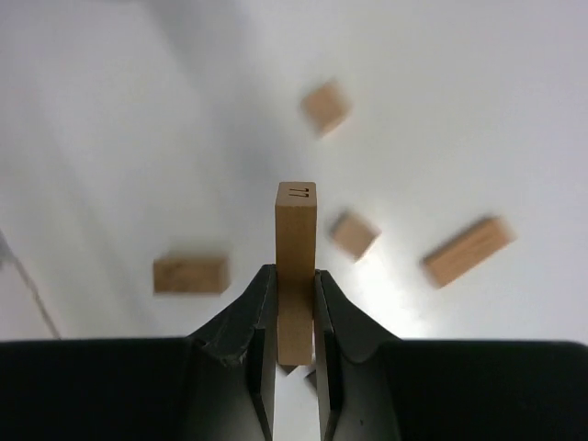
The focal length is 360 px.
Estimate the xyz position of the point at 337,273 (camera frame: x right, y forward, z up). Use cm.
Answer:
(3.4, 33.0, -4.4)

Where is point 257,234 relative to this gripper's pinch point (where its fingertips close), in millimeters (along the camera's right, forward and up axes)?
(-37, 184, 13)

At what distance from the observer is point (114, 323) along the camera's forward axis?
343 mm

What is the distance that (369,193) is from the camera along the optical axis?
1.070 feet

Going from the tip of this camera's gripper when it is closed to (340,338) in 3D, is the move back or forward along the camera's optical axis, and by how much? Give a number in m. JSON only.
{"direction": "back", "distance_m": 0.072}

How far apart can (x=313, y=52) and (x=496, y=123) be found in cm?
17.5

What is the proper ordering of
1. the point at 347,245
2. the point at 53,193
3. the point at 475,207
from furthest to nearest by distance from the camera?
the point at 53,193 > the point at 475,207 > the point at 347,245

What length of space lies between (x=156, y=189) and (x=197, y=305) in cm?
11.5

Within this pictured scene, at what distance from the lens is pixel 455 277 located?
1.026 feet

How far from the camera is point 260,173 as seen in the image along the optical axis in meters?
0.331

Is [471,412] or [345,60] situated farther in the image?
[345,60]

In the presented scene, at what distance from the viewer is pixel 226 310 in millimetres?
97

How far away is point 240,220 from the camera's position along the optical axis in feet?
1.094

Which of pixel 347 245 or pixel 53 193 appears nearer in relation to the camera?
pixel 347 245

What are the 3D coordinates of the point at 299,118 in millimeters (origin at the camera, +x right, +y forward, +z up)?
(-2, 327, 97)

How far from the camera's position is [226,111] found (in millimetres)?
330

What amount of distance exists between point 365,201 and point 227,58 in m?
0.181

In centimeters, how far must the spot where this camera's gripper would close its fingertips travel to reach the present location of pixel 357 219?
16.4

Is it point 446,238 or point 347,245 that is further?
point 446,238

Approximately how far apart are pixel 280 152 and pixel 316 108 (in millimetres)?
53

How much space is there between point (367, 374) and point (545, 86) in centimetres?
36.9

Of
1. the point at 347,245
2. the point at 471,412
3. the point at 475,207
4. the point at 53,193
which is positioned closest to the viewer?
the point at 471,412

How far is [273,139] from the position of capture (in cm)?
32.9

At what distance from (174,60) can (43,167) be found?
162 mm

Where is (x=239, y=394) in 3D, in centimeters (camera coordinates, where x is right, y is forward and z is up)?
(-0.9, 5.1, -2.4)

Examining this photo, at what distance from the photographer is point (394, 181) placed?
325 mm

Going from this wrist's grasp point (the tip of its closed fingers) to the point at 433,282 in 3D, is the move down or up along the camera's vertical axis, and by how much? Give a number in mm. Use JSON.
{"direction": "down", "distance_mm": 30}
